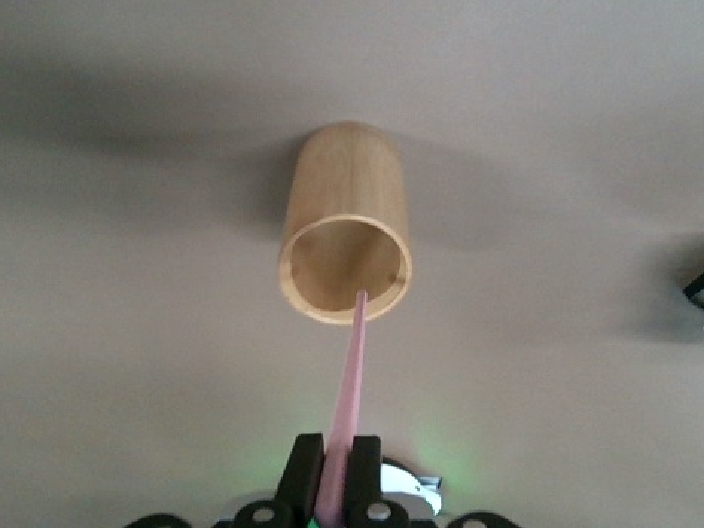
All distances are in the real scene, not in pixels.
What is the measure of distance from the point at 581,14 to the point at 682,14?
0.218 ft

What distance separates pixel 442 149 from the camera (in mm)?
427

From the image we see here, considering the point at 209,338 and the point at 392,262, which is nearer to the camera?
the point at 392,262

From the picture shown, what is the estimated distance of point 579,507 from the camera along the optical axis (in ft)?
2.38

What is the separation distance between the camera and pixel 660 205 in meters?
0.45

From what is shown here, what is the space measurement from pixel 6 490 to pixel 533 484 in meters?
0.65

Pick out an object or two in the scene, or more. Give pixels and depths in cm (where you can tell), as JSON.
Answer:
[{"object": "brown cylindrical holder", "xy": [346, 225]}, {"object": "chopstick", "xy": [350, 371], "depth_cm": 20.8}]

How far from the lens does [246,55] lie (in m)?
0.39

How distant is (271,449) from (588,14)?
21.24 inches

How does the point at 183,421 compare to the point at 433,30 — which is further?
the point at 183,421

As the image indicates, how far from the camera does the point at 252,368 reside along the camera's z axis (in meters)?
0.58

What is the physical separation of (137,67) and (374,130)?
169 millimetres

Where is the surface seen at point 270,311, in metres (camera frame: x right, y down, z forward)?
(-0.075, 0.044, 0.534)

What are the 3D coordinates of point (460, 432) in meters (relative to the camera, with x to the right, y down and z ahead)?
(0.121, 0.186, 0.636)

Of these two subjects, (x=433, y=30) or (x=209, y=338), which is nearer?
(x=433, y=30)

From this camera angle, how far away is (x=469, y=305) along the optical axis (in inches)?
20.57

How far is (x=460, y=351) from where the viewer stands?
0.56 m

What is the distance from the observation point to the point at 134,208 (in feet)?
1.54
